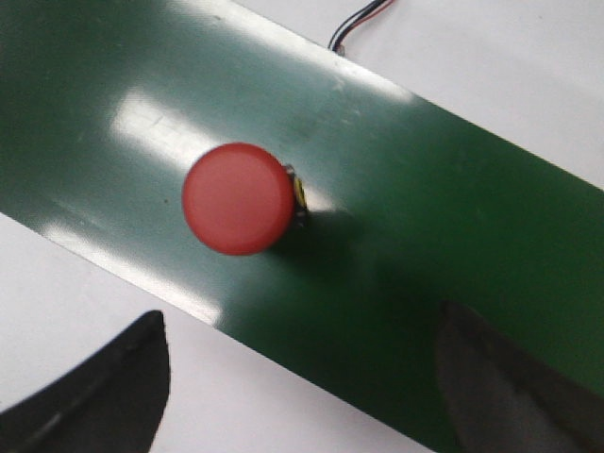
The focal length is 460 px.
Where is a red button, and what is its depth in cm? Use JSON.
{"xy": [238, 192], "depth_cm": 13.0}
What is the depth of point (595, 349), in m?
0.223
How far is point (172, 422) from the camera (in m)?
0.300
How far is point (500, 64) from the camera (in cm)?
29.5
